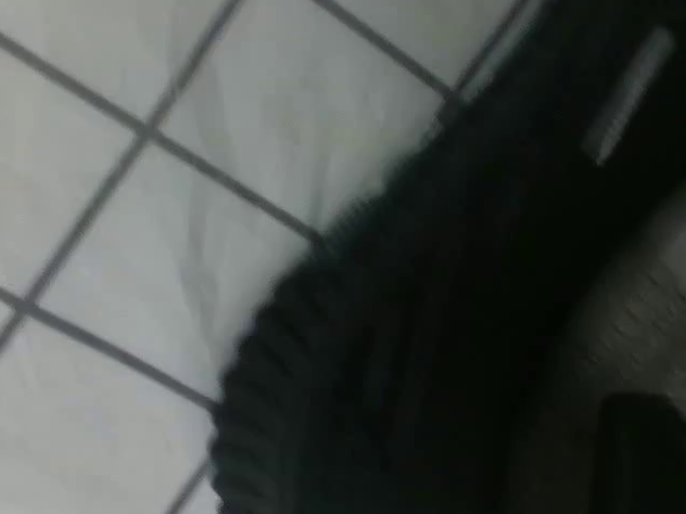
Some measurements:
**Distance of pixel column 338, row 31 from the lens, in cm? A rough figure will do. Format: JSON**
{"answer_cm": 20}

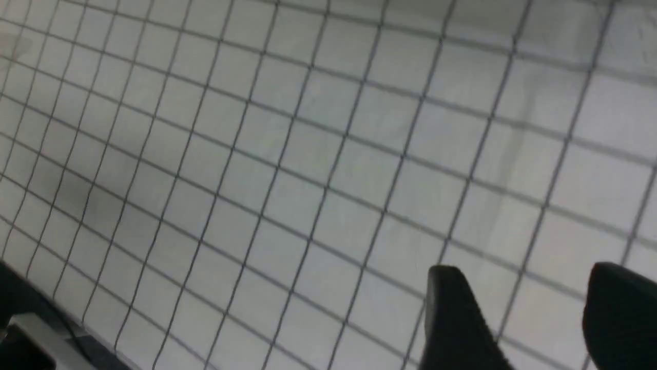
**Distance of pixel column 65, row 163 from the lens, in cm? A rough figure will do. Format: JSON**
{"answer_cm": 50}

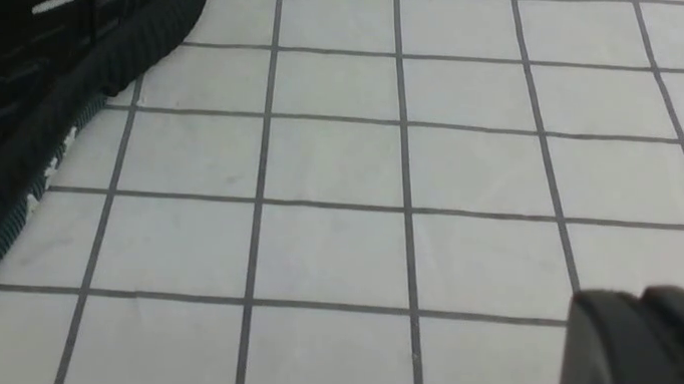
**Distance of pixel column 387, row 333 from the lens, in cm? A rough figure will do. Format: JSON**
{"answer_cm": 27}

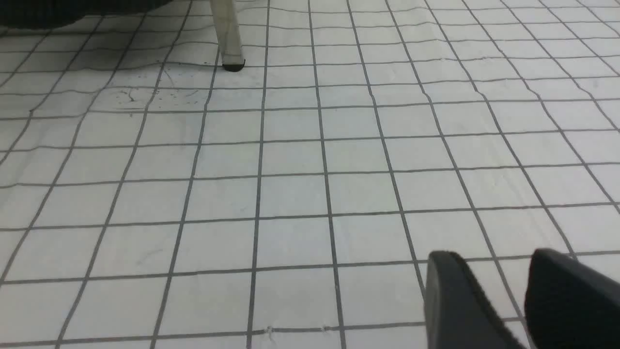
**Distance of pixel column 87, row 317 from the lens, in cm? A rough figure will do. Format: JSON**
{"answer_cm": 24}

